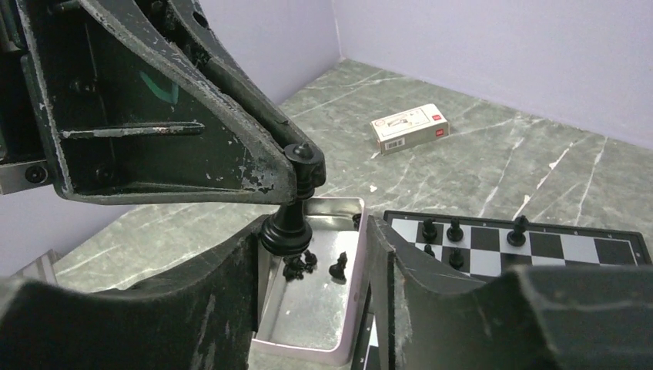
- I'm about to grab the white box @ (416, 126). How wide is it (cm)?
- I'd say 5.9 cm.
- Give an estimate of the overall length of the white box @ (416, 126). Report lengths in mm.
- About 111 mm, I think.
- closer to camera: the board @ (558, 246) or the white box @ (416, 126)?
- The board is closer to the camera.
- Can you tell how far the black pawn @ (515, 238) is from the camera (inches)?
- Looks like 14.9 in.
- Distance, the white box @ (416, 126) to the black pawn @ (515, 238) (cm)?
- approx 22.6 cm
